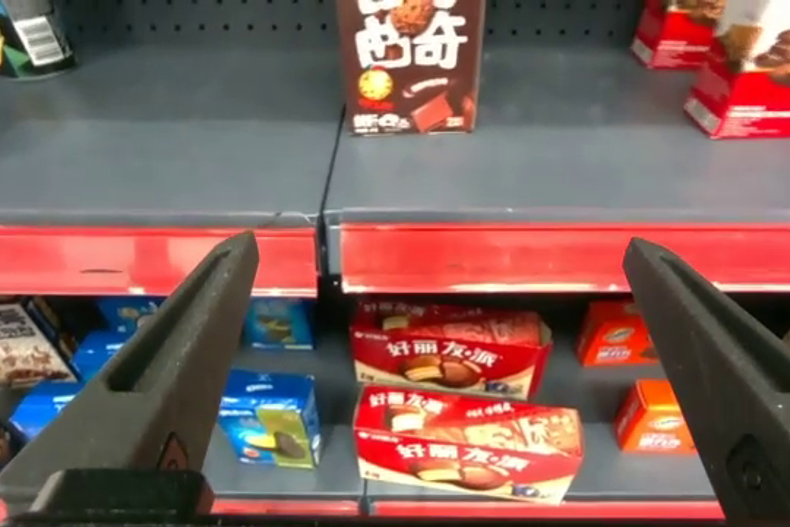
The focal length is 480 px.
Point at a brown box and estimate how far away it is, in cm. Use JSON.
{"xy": [410, 38], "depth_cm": 32.5}
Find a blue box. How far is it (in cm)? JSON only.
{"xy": [268, 416], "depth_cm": 52.1}
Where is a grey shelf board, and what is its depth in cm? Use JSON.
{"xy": [176, 136], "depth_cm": 35.8}
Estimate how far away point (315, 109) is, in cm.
39.7
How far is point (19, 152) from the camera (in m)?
0.334
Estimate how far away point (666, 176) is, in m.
0.318
